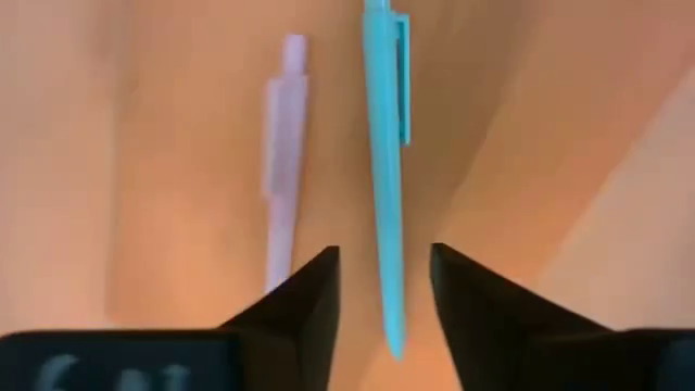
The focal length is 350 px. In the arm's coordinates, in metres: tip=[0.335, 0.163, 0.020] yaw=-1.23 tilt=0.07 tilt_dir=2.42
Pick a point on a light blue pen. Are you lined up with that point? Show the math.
Light blue pen: at (387, 186)
Going straight down, the gripper lands at: (382, 231)
Error right in the picture ≈ 0.001 m
Error up in the picture ≈ 0.018 m
Picture right, in the arm's axes = (cos(yaw), sin(yaw)) = (cos(-1.23), sin(-1.23)) = (0.334, -0.942)
Picture up, in the arm's axes = (-sin(yaw), cos(yaw)) = (0.942, 0.334)
Move = error right × picture right + error up × picture up = 0.001 × (0.334, -0.942) + 0.018 × (0.942, 0.334) = (0.017, 0.005) m
Target = tip + move = (0.335, 0.163) + (0.017, 0.005) = (0.352, 0.168) m
Length of the move = √(0.017² + 0.005²) = 0.018 m
Lined up (within 0.02 m)? 0.018 < 0.02, so yes
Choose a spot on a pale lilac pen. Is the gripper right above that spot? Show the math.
Pale lilac pen: at (285, 163)
Going straight down, the gripper lands at: (382, 231)
Error right in the picture ≈ -0.033 m
Error up in the picture ≈ 0.026 m
Picture right, in the arm's axes = (cos(yaw), sin(yaw)) = (cos(-1.23), sin(-1.23)) = (0.334, -0.942)
Picture up, in the arm's axes = (-sin(yaw), cos(yaw)) = (0.942, 0.334)
Move = error right × picture right + error up × picture up = -0.033 × (0.334, -0.942) + 0.026 × (0.942, 0.334) = (0.013, 0.040) m
Target = tip + move = (0.335, 0.163) + (0.013, 0.040) = (0.348, 0.203) m
Length of the move = √(0.013² + 0.040²) = 0.042 m
Lined up (within 0.02 m)? 0.042 ≥ 0.02, so no
